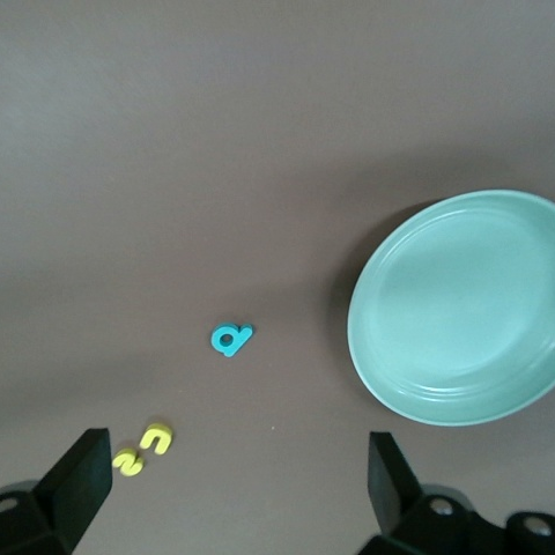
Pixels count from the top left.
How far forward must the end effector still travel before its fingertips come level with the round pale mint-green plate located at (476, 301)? 20.2 centimetres
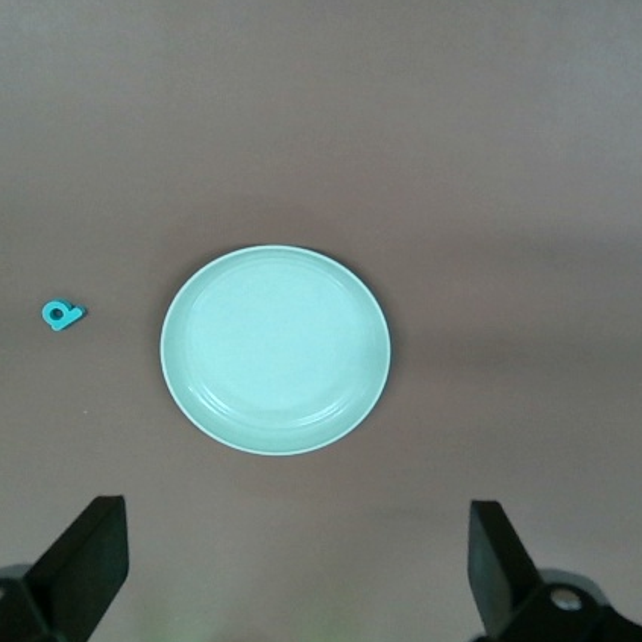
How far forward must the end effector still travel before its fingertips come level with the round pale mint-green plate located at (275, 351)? 36.7 centimetres
